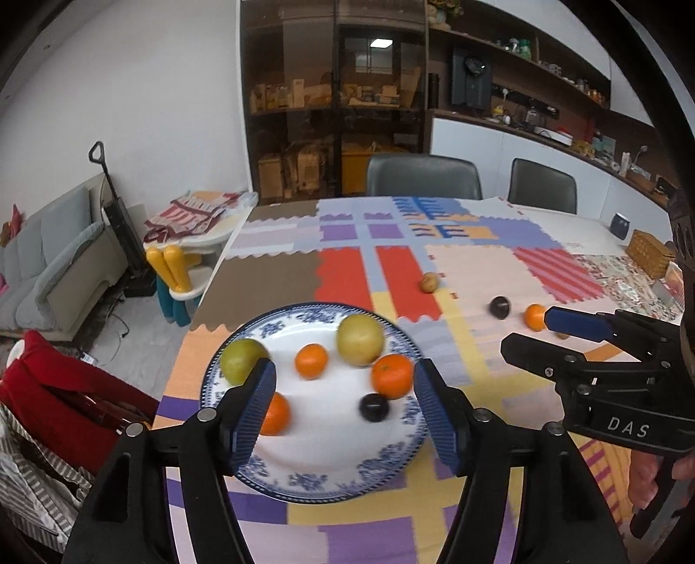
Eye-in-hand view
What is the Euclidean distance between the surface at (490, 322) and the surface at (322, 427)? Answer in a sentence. In the real scene, the surface at (490, 322) and the surface at (322, 427) are separated by 0.237 m, point to point.
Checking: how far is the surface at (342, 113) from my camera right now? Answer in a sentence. The estimated depth of the surface at (342, 113) from the camera is 1.043 m.
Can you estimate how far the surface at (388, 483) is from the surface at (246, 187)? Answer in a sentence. Measured in 3D, the distance from the surface at (246, 187) to the surface at (388, 483) is 1.625 m.
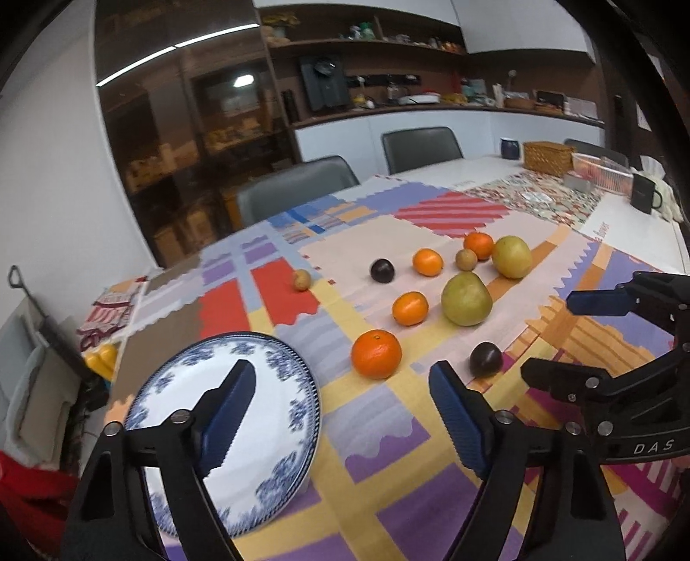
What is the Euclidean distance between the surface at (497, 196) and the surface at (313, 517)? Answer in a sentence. In the real scene, the surface at (497, 196) and the surface at (313, 517) are separated by 0.623 m, point to point.
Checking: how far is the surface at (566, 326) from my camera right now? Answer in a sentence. The estimated depth of the surface at (566, 326) from the camera is 0.190 m.
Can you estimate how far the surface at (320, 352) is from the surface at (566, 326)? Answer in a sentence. Measured in 3D, the distance from the surface at (566, 326) to the surface at (320, 352) is 0.249 m.
